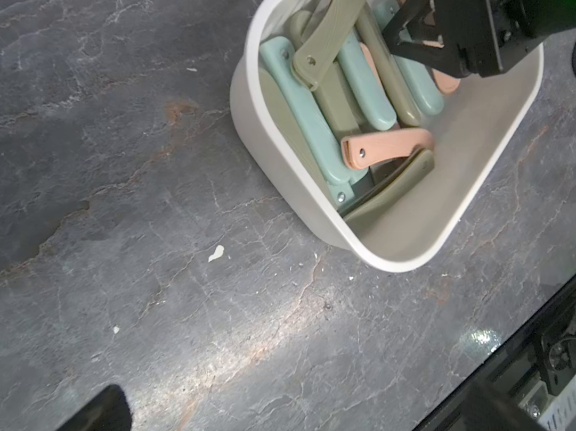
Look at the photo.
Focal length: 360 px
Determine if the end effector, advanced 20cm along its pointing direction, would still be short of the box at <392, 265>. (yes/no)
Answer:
no
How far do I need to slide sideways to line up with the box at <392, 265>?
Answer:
5.4cm to the right
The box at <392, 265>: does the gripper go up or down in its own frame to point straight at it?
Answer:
down
